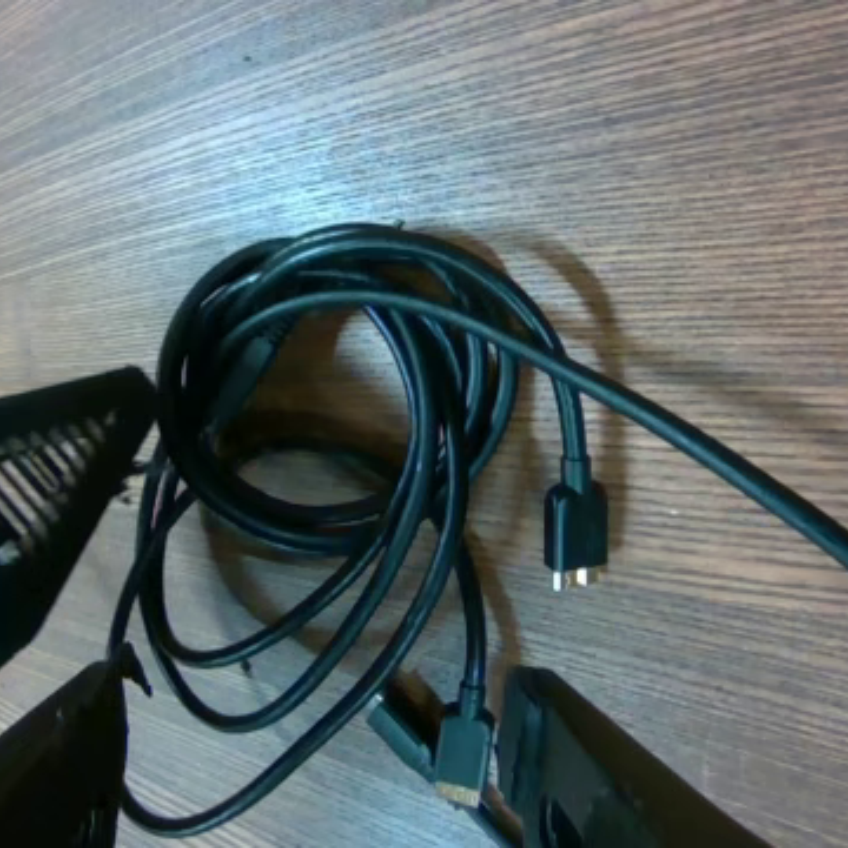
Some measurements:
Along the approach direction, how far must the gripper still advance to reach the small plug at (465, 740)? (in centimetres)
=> 8.0 centimetres ahead.
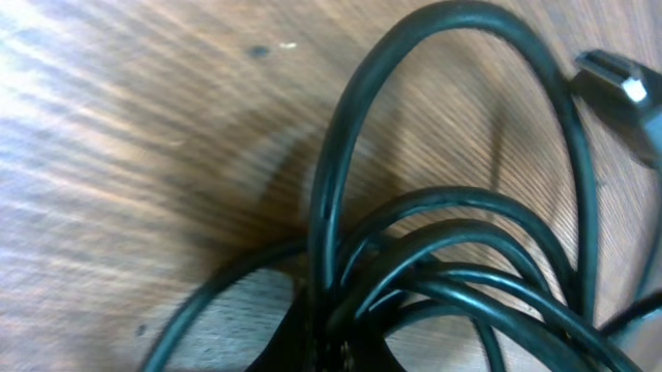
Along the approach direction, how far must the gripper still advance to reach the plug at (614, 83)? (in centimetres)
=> 3.1 centimetres ahead.
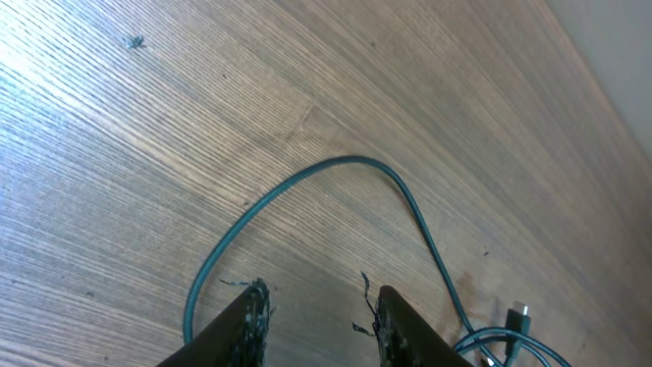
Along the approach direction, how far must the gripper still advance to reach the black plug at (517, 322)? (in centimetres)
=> 17.0 centimetres ahead.
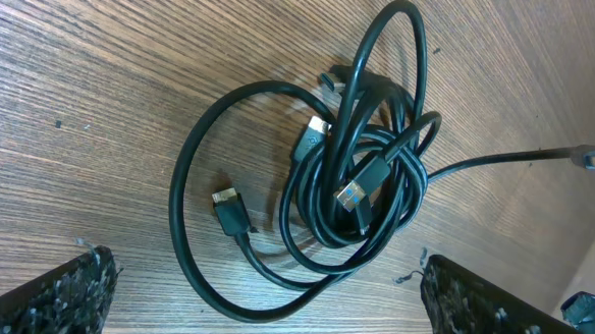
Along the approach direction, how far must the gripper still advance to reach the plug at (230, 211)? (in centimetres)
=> 6.7 centimetres ahead.
